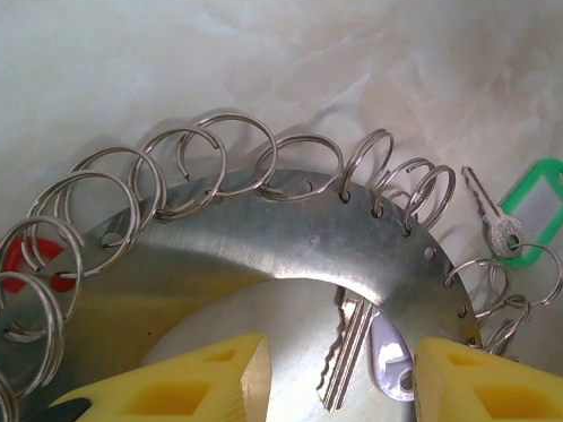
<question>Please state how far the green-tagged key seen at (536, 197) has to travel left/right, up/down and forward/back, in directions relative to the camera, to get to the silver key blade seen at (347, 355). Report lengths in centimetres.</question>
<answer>left: 7.0; down: 4.5; back: 3.8</answer>
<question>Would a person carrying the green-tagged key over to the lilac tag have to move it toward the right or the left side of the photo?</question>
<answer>left</answer>
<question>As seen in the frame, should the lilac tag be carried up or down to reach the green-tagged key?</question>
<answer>up</answer>
